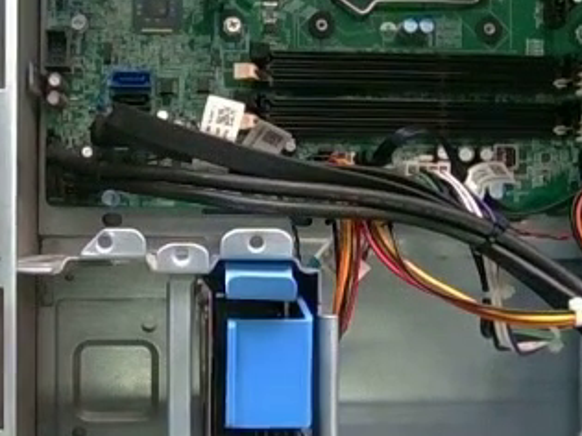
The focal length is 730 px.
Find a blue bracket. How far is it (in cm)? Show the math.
Pixel: (270, 350)
Edges: (269, 265), (269, 429)
Span in the image = 429 − 265 = 164 px
Actual span ≈ 3.9 cm
Depth = focal length × actual span / span in the image = 730 × 3.9 / 164 = 17.4 cm
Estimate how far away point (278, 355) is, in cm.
17.4
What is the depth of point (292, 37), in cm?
31.6
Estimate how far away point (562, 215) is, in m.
0.321
